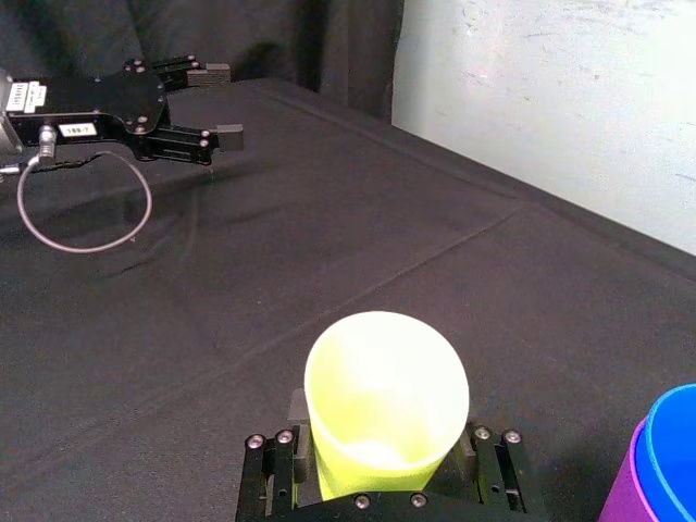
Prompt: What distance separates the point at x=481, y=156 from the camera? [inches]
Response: 32.1

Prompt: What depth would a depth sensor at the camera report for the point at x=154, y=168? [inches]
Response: 19.5

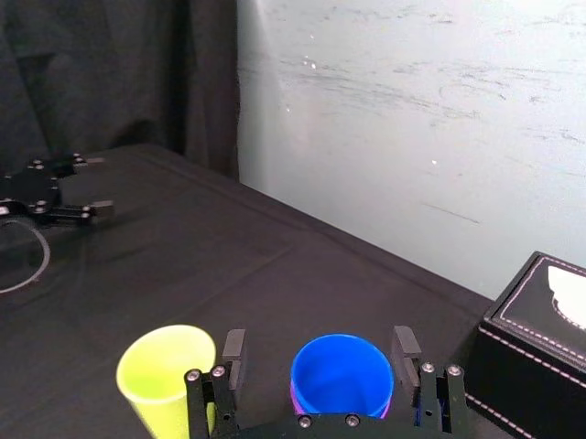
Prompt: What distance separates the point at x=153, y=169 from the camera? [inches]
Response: 29.3

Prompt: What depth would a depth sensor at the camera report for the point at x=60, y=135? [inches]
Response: 31.5

